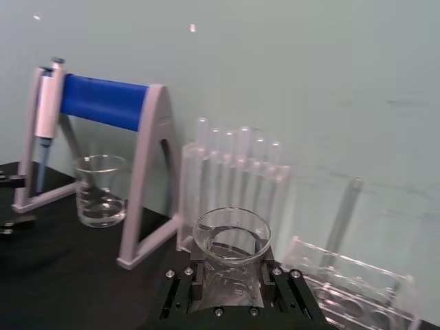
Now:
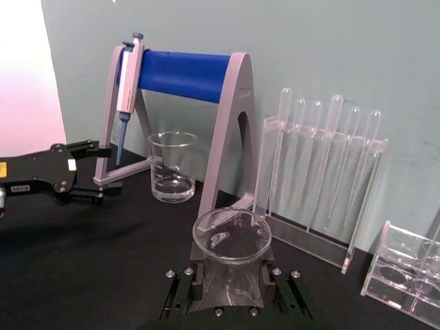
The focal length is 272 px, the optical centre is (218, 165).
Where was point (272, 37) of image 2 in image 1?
[192, 69]
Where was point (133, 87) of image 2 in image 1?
[54, 112]
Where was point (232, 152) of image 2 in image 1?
[161, 174]
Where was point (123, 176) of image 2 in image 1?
[47, 201]
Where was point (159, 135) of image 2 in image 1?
[86, 158]
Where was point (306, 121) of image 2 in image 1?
[221, 148]
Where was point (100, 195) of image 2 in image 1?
[8, 231]
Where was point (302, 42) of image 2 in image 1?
[217, 75]
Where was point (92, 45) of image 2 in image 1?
[14, 61]
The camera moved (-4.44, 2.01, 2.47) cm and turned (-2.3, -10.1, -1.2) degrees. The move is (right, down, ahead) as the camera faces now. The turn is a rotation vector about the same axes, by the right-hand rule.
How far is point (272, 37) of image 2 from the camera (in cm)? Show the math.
In image 1: (192, 69)
Lens distortion: small
Corrected for the turn = (192, 69) rotated by (2.3, 10.1, 1.2) degrees = (242, 57)
Parallax in x = 242 - 272 = -30 px
Pixels from centre = 242 - 218 = 24 px
Depth = (focal length * move right - pixels from centre * move ahead) / parallax = (272 * (-4.44) - 24 * 2.47) / (-30) = (-1207.68 - 59.28) / (-30) = -1266.96 / (-30) = 42.2 cm
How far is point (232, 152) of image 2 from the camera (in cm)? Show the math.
In image 1: (161, 174)
Lens distortion: small
Corrected for the turn = (161, 174) rotated by (2.3, 10.1, 1.2) degrees = (210, 162)
Parallax in x = 210 - 232 = -22 px
Pixels from centre = 210 - 218 = -8 px
Depth = (focal length * move right - pixels from centre * move ahead) / parallax = (272 * (-4.44) - (-8) * 2.47) / (-22) = (-1207.68 - (-19.76)) / (-22) = -1187.92 / (-22) = 54.0 cm
